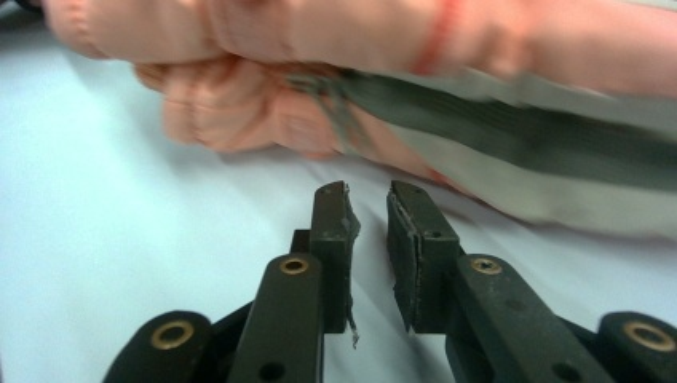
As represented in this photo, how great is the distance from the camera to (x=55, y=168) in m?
0.16

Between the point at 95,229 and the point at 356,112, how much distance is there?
119mm

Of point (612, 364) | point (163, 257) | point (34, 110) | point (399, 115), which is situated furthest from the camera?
point (34, 110)

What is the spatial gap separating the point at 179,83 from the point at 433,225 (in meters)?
0.10

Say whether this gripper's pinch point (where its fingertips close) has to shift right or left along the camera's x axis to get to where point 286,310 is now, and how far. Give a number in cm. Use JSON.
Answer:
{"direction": "left", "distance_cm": 1.7}

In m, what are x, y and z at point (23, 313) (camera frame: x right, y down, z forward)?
(-0.117, 0.046, 0.128)

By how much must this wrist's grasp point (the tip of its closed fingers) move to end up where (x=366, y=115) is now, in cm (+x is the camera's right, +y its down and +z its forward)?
(0.1, -3.3, 0.9)

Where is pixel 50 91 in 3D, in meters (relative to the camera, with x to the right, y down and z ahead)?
(-0.162, -0.056, 0.195)

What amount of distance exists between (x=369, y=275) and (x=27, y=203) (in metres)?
0.16

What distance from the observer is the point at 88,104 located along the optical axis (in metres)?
0.19

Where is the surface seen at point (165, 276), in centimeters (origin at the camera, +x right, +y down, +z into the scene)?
(-6.5, 3.2, 13.1)

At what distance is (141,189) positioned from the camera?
0.503 feet

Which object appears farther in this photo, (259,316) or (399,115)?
(399,115)

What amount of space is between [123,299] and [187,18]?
10.3cm

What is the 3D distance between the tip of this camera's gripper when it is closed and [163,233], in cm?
7.7

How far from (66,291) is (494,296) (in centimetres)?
15.0

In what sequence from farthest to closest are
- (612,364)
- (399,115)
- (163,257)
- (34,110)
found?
1. (34,110)
2. (163,257)
3. (399,115)
4. (612,364)

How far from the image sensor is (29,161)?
167 mm

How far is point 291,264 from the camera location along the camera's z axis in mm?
72

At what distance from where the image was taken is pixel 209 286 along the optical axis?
0.392ft

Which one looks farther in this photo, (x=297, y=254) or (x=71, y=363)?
(x=71, y=363)

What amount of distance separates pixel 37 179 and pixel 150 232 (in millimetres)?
73

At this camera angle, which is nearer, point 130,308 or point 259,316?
point 259,316

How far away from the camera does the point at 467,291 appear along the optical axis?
0.212ft

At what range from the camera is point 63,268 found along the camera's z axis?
0.446ft

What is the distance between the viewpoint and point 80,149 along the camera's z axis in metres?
0.17

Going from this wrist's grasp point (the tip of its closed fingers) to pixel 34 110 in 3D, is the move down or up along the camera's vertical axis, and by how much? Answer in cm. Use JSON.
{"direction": "up", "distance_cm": 5.0}
